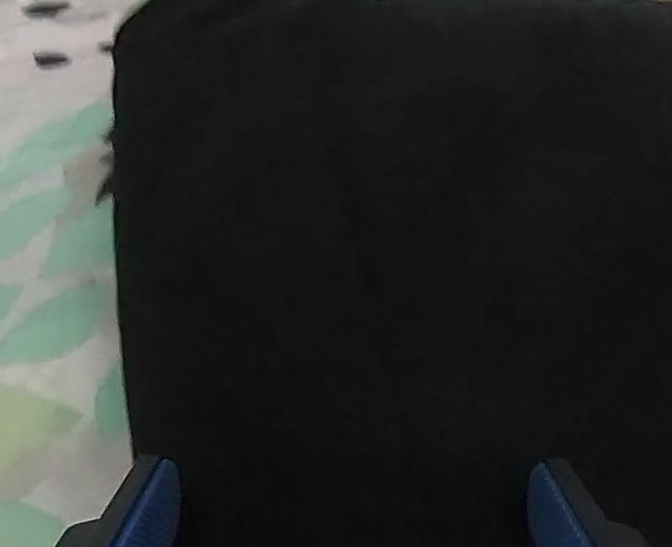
> Can you tell me which is farther away, point <459, 477> or point <37, 214>?
My answer is point <37, 214>.
> Say how far point <37, 214> is from point <459, 477>. Give it in inches.
Just about 6.6 inches.
> Can you estimate how far point <152, 145> is from point <85, 366>, in inches?
Around 2.7 inches.
> how far is it point <247, 170> to point <118, 475>
Give it in inches.
Around 3.7 inches.
> Need depth of point <85, 366> from the camera. Give it in inches.
Approximately 6.7 inches.
